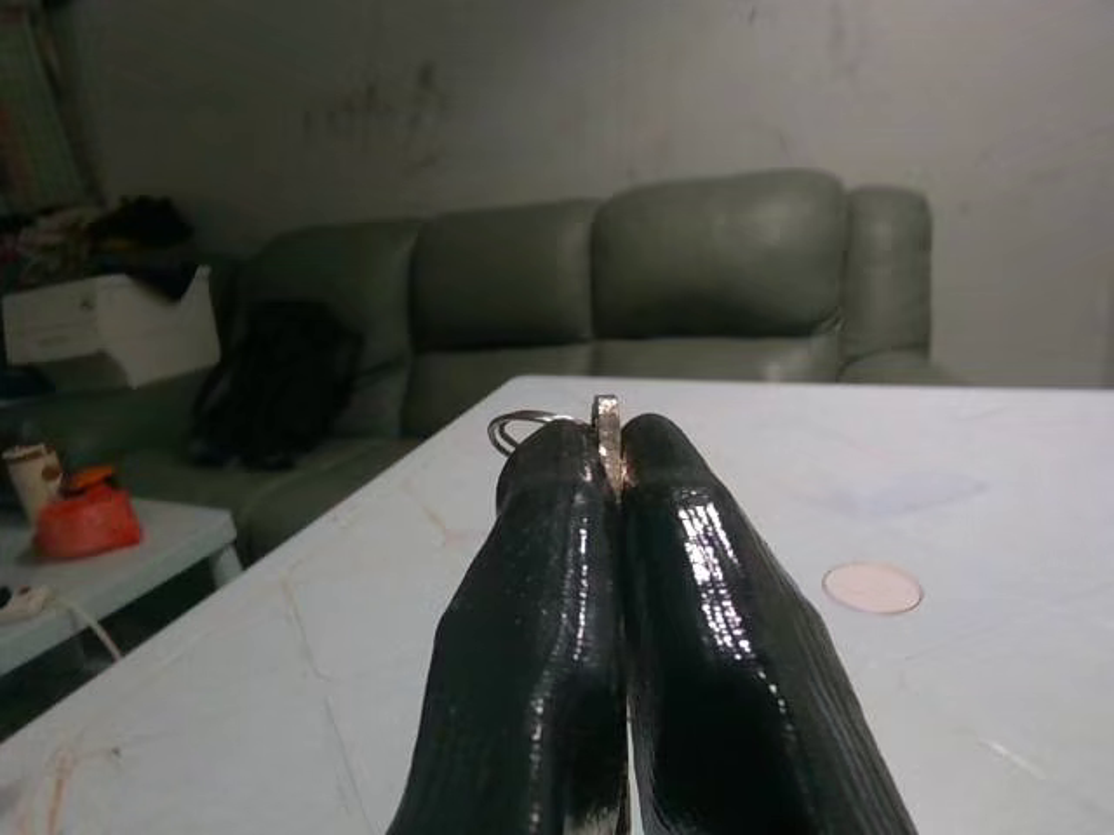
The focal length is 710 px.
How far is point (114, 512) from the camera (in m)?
1.150
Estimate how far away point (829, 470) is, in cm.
53.5
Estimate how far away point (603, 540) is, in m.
0.071
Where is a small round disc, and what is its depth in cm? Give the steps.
Pixel: (872, 590)
Edge pixels: (824, 588), (919, 588)
Span in pixels = 919 - 824 = 95 px
Real span ≈ 4.9 cm
Depth = focal length * real span / span in pixels = 710 * 4.9 / 95 = 36.6 cm
